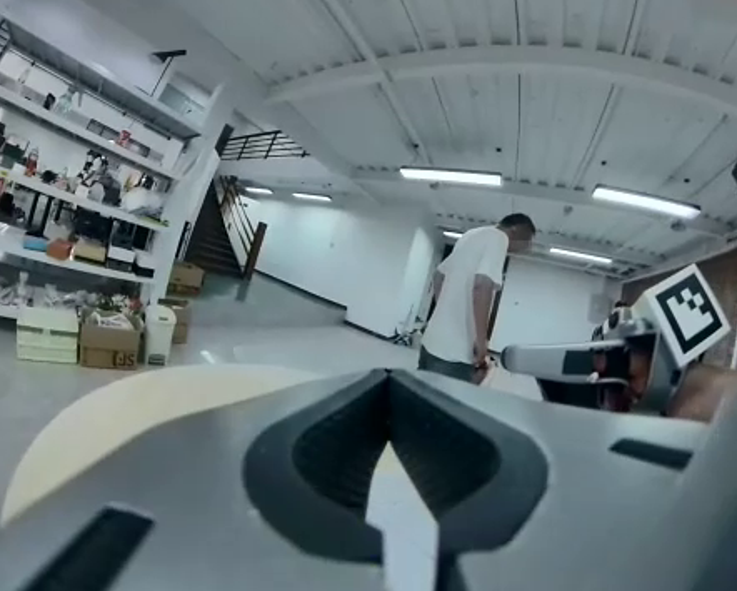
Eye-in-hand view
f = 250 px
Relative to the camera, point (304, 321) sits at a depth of 431.6 cm.
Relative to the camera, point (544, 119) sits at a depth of 156.7 cm.
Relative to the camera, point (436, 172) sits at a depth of 253.2 cm.
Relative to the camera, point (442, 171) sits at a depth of 245.5 cm.
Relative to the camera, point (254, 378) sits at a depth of 74.2 cm.
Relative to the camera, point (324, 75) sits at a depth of 179.6 cm.
